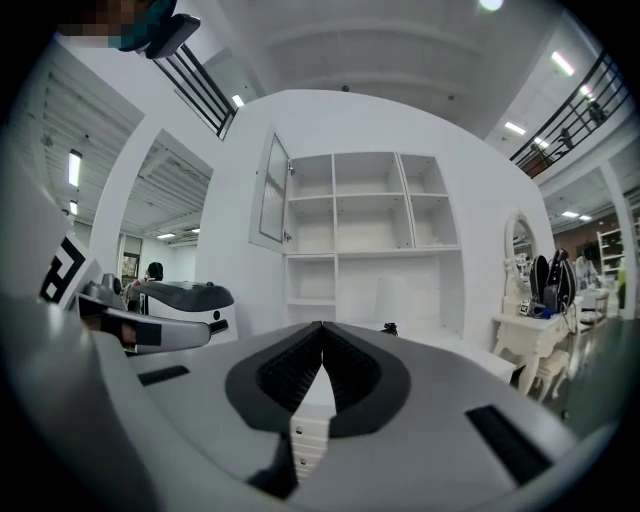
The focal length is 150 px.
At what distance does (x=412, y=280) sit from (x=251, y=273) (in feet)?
3.97

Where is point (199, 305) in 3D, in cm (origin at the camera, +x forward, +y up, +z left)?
(64.6, -28.4, 64.2)

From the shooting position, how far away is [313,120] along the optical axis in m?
1.33

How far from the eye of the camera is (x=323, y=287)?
1.03 meters

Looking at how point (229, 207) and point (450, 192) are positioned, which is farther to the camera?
point (229, 207)

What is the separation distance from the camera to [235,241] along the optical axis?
48.72 inches

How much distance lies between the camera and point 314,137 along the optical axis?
127.3cm

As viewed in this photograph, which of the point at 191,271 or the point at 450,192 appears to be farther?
the point at 191,271

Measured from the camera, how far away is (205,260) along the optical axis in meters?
1.29

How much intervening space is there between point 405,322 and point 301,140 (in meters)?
1.80

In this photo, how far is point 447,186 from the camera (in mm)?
751

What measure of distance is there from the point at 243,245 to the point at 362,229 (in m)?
0.98

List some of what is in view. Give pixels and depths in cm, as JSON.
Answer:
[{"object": "lamp", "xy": [395, 298], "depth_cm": 54.5}]

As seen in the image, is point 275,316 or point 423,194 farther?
point 275,316

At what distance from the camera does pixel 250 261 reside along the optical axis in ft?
3.84

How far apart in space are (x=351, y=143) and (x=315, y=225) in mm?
851

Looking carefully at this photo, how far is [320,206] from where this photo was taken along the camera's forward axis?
971 mm

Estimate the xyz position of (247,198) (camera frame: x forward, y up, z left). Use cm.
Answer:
(130.0, 50.2, 69.6)
